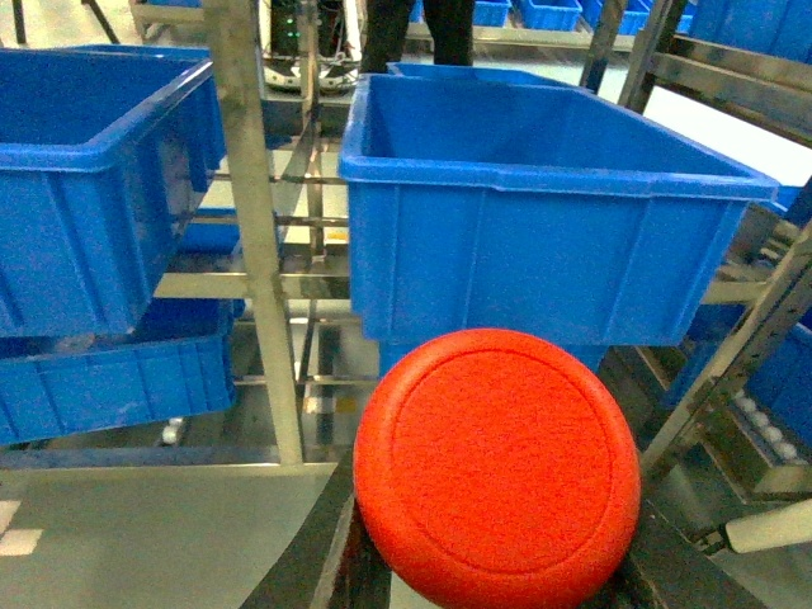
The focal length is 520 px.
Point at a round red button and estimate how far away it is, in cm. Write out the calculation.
Location: (497, 468)
Edges: (353, 468), (638, 468)
Apparent size = 638 − 353 = 285 px
Real size ≈ 3.8 cm
Distance from the camera = focal length × real size / apparent size = 520 × 3.8 / 285 = 6.9 cm
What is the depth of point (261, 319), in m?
0.631
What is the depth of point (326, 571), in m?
0.061
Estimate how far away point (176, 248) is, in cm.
59.4
